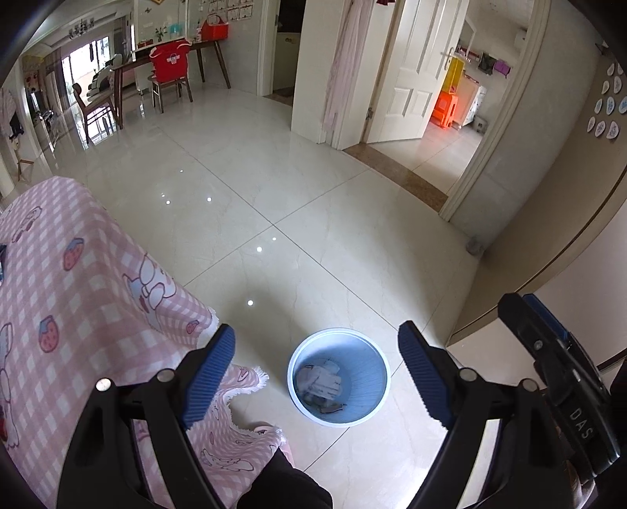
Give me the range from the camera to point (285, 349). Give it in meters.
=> 0.764 m
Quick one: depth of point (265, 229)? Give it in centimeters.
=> 104.1 cm
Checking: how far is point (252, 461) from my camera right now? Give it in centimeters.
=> 23.3 cm
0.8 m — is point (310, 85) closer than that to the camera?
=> No
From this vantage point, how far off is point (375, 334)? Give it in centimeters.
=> 83.3 cm
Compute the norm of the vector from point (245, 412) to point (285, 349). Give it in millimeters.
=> 254 mm
